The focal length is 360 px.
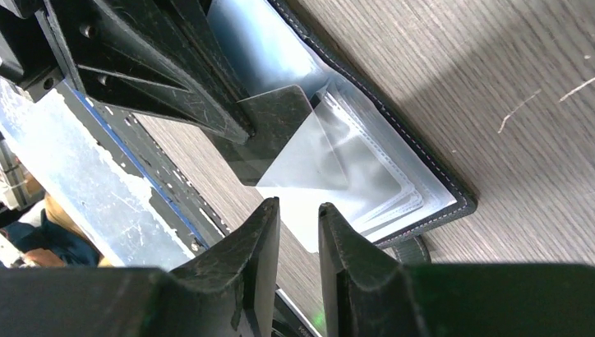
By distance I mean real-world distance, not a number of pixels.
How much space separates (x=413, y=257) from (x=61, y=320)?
17.3cm

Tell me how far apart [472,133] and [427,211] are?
0.132 ft

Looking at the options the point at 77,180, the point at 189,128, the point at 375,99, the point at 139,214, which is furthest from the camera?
the point at 77,180

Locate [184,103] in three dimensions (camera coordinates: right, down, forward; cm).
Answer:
(-5.4, -3.1, 17.0)

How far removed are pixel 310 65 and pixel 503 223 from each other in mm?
104

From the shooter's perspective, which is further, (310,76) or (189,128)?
(189,128)

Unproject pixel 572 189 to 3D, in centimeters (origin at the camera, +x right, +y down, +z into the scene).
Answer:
(9.6, 0.7, 12.1)

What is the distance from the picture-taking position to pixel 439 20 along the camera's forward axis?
4.64 inches

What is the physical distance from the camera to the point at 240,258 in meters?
0.086

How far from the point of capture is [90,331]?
3.1cm

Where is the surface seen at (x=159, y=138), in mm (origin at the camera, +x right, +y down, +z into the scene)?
(-115, -25, 298)

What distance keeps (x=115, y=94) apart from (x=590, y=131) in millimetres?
191

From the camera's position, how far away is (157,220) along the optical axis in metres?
0.408

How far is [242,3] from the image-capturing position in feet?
0.499

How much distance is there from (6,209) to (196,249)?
886 millimetres

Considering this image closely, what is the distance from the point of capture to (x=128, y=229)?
0.508 m

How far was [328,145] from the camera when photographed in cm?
16.1

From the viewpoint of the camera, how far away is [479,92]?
0.402 feet

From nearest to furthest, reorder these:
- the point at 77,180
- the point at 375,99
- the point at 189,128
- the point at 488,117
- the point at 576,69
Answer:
the point at 576,69 → the point at 488,117 → the point at 375,99 → the point at 189,128 → the point at 77,180

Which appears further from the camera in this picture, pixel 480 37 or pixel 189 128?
pixel 189 128

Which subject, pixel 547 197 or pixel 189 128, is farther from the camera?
pixel 189 128

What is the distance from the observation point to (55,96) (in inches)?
15.21
